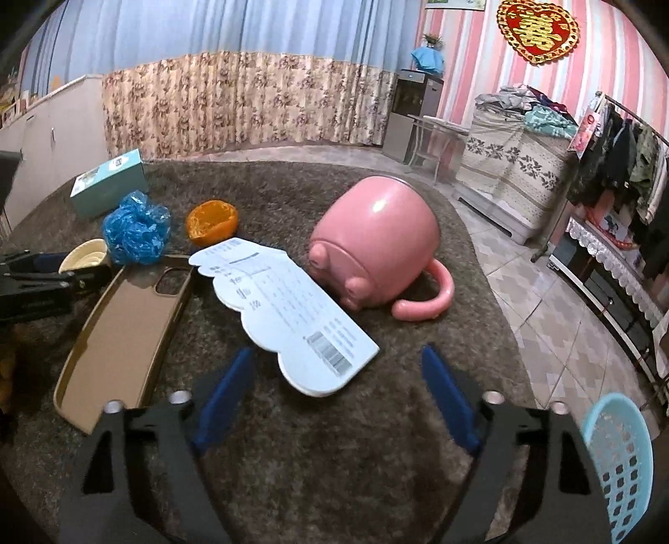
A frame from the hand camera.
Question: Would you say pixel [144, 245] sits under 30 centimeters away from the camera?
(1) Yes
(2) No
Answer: (1)

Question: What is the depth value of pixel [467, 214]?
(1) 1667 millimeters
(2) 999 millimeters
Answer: (1)

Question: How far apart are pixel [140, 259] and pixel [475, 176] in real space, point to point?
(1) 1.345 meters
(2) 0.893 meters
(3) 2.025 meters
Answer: (3)

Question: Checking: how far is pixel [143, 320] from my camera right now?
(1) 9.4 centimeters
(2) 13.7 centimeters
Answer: (2)

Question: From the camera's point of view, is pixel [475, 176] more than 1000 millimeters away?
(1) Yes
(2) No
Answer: (1)

